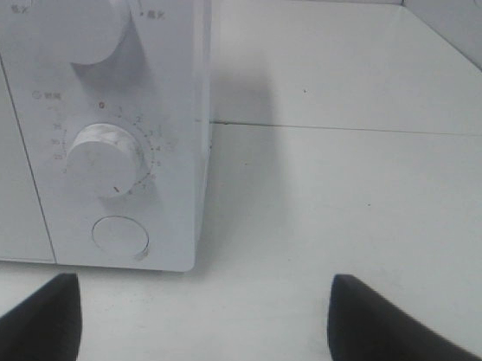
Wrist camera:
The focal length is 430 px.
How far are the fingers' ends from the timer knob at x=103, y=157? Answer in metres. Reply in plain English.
Right now, the timer knob at x=103, y=157 is 0.121 m from the gripper tips.
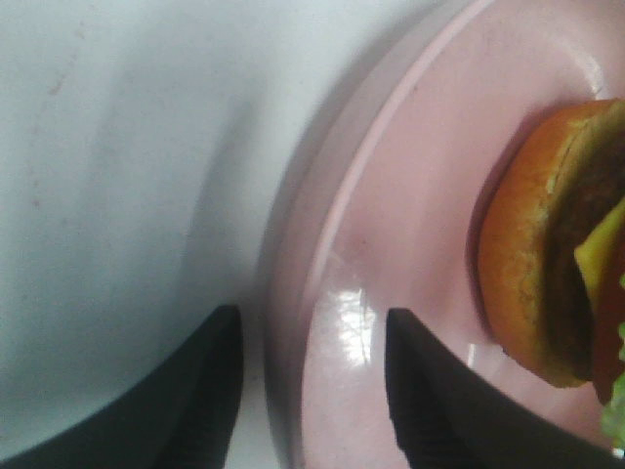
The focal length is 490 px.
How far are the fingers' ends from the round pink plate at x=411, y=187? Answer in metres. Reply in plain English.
Right now, the round pink plate at x=411, y=187 is 0.059 m from the gripper tips.
